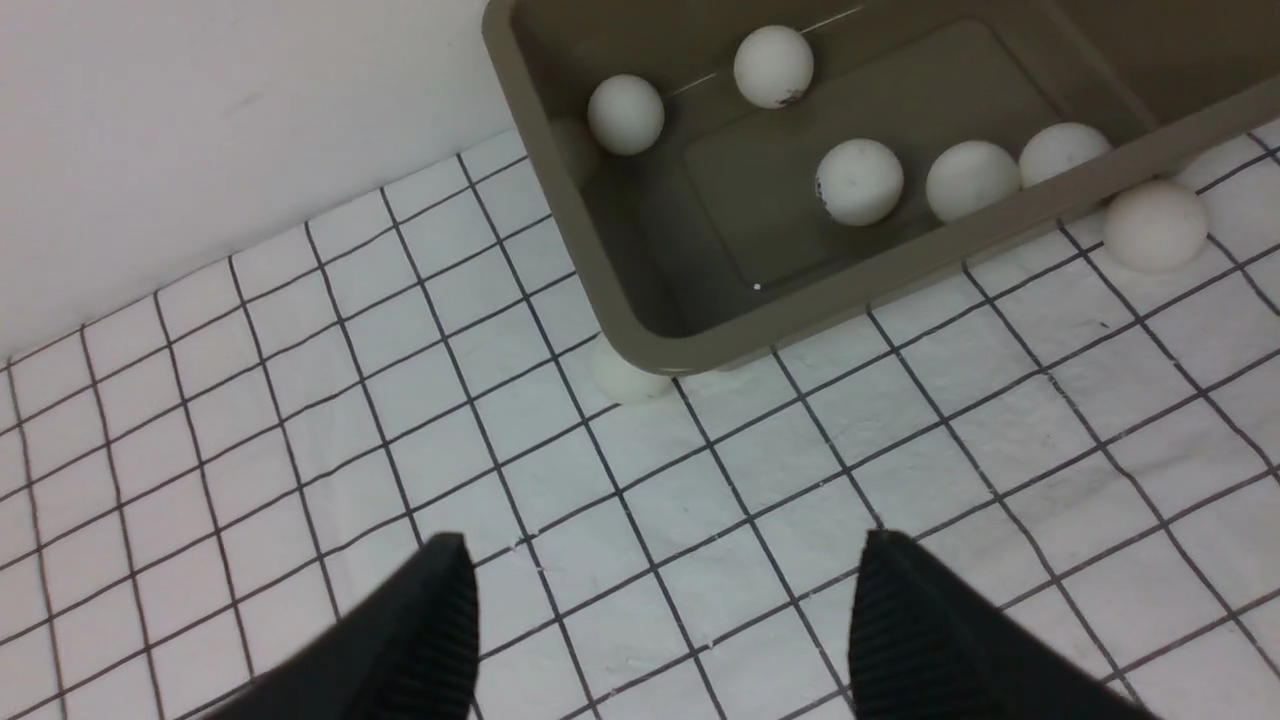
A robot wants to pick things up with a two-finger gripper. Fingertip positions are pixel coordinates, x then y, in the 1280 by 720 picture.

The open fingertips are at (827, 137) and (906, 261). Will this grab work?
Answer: Yes

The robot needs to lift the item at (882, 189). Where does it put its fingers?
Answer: [[795, 203], [924, 199]]

